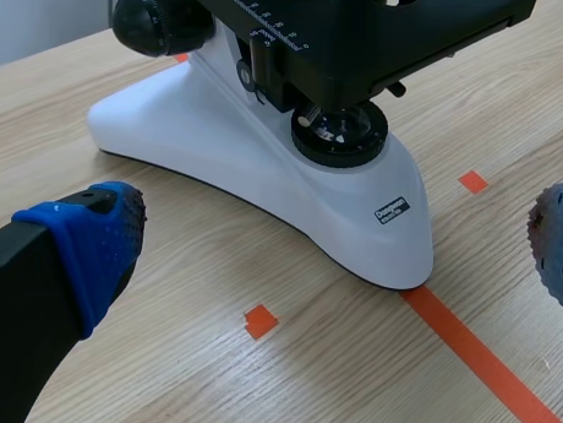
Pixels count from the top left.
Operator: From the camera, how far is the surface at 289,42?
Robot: 0.211 m
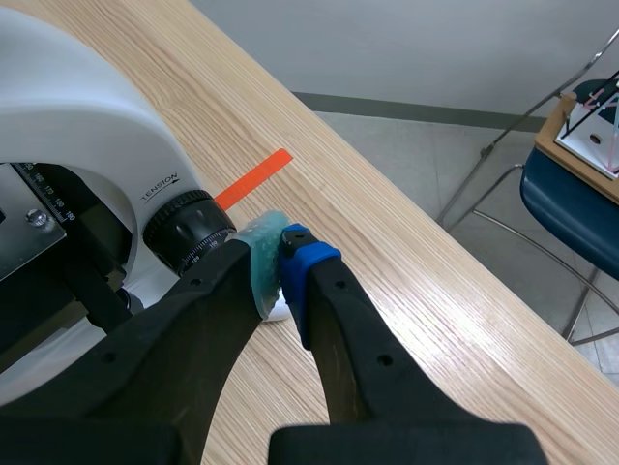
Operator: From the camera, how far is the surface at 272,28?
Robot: 1.048 m
